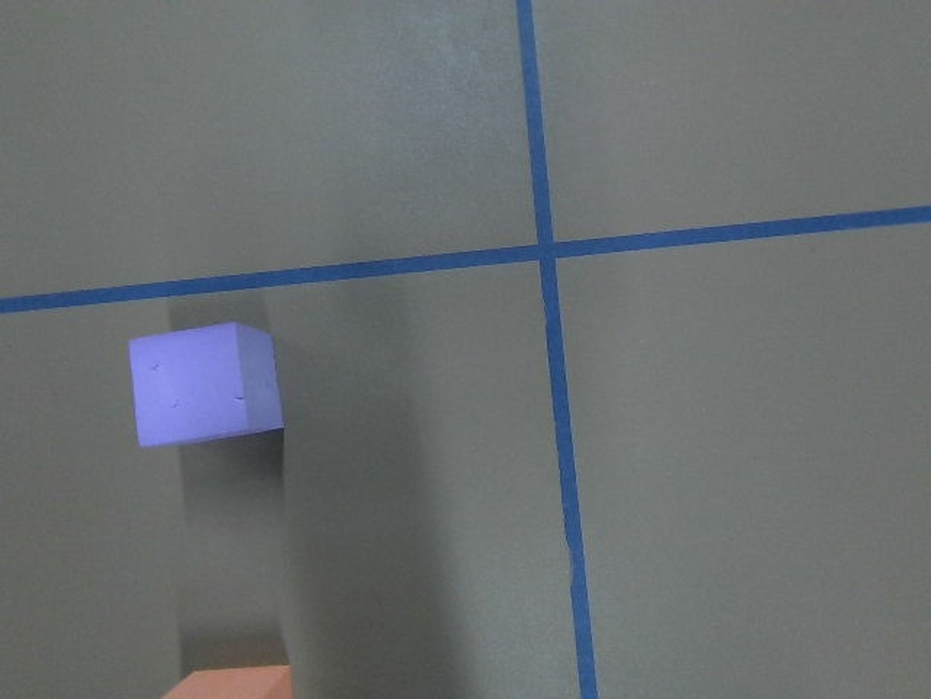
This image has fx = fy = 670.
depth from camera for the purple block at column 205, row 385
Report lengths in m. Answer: About 0.360 m.
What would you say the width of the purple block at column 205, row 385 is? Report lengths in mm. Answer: About 78 mm.
